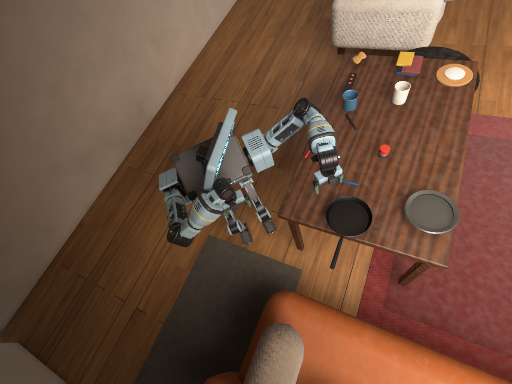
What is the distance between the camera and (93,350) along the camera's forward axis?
2.240 m

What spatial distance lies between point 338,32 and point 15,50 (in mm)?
2826

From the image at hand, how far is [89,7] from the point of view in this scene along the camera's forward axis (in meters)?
2.487

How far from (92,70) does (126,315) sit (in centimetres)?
231.6

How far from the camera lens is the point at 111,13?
2.676 meters

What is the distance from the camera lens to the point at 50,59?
2.320 m

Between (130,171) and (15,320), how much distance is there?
1.748 metres

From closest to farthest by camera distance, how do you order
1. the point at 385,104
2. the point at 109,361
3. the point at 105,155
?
the point at 385,104
the point at 109,361
the point at 105,155

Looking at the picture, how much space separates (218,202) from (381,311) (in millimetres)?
1502

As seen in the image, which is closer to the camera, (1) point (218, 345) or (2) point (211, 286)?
(1) point (218, 345)

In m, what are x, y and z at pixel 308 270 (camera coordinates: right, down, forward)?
(0.414, 0.619, 2.143)

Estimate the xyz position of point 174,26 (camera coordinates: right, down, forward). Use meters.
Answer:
(-1.021, -2.073, 3.405)

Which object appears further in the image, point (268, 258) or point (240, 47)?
point (240, 47)

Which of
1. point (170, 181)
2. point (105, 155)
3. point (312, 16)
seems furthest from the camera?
point (312, 16)

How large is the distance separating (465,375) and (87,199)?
3364 millimetres

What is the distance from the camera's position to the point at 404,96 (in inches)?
65.06

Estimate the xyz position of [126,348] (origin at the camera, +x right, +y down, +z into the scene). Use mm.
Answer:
(-1041, 1258, 2185)

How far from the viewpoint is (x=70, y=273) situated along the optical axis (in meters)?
2.650

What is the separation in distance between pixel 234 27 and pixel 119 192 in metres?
2.907

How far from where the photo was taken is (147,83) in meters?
3.261

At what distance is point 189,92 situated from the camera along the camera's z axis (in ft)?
11.653

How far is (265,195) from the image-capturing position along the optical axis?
8.383ft

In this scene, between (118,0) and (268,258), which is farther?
(118,0)
